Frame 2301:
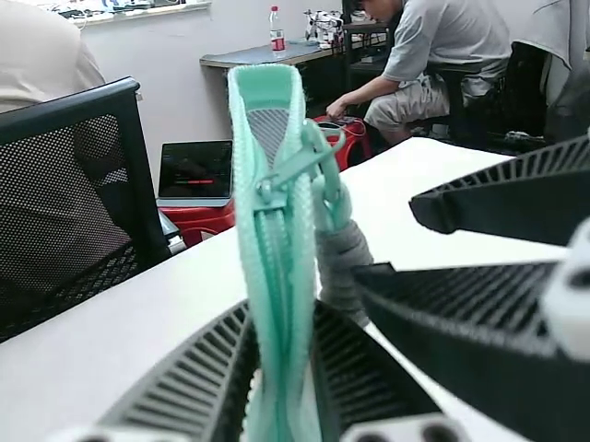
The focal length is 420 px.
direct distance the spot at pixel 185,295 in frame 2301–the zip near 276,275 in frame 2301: 317 mm
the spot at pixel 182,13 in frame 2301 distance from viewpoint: 2011 mm
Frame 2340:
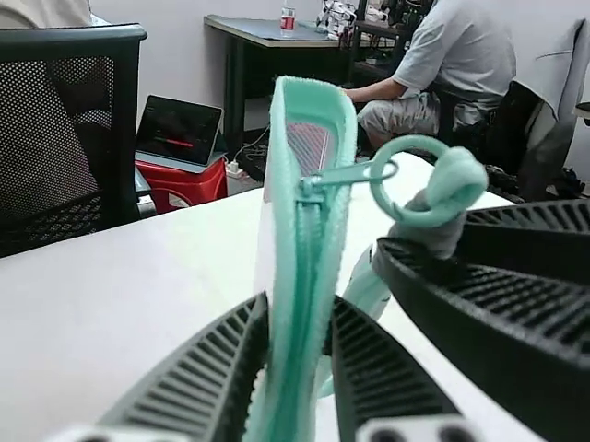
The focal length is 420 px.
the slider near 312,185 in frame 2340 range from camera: 113 mm
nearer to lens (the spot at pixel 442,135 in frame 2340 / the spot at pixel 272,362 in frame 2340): the spot at pixel 272,362 in frame 2340
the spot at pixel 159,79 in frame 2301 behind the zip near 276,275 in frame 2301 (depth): 1930 mm
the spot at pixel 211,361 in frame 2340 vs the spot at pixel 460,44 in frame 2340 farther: the spot at pixel 460,44 in frame 2340
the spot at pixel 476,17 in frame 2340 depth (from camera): 1358 mm
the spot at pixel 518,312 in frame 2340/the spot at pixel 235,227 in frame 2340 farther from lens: the spot at pixel 235,227 in frame 2340
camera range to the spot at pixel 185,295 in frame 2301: 406 mm
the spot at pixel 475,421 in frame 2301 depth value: 260 mm
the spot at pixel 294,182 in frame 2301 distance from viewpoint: 109 mm
